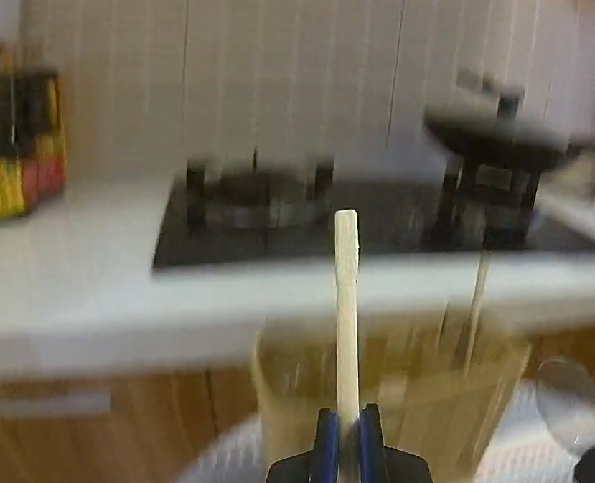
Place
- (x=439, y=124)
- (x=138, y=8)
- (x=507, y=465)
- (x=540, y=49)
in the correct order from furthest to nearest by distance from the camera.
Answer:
(x=540, y=49), (x=138, y=8), (x=439, y=124), (x=507, y=465)

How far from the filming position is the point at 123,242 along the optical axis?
20.52 inches

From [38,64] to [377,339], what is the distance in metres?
0.747

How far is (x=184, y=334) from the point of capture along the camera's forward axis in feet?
1.204

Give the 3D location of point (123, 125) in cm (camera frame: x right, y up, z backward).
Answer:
(-36.0, 24.7, -84.7)

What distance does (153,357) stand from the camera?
0.368 meters

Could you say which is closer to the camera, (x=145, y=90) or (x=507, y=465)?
(x=507, y=465)

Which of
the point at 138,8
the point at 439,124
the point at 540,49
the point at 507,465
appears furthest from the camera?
the point at 540,49

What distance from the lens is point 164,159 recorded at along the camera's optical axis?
2.923ft

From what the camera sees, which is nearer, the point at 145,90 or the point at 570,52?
the point at 145,90

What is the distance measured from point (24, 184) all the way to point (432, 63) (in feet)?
2.810

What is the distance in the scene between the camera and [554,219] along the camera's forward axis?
2.417 ft

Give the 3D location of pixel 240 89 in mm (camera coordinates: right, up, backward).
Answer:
(-121, 316, -874)

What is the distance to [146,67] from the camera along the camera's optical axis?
2.676 ft

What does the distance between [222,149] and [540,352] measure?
71.2 cm

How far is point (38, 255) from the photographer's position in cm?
48.5

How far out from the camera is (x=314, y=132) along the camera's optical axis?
937mm

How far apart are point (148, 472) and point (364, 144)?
0.785 m

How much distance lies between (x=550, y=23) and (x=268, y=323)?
3.594ft

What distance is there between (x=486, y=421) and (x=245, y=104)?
77.9 centimetres

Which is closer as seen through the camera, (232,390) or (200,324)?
(200,324)

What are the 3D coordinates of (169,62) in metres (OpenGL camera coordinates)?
(-0.265, 0.370, -0.822)

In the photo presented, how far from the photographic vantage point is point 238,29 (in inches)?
32.57
